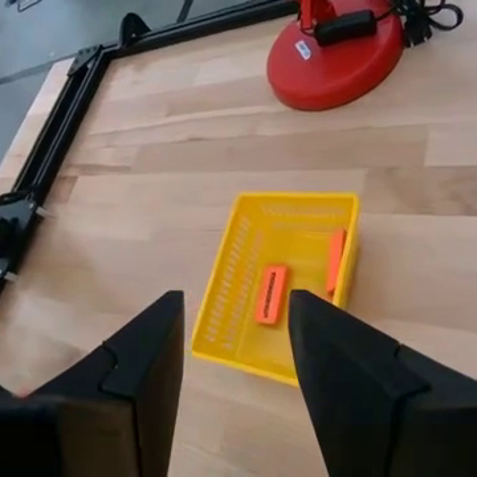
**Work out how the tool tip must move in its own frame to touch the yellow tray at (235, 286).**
right: 2.0 cm, down: 12.6 cm and forward: 25.8 cm

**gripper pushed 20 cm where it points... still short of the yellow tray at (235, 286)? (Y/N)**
Y

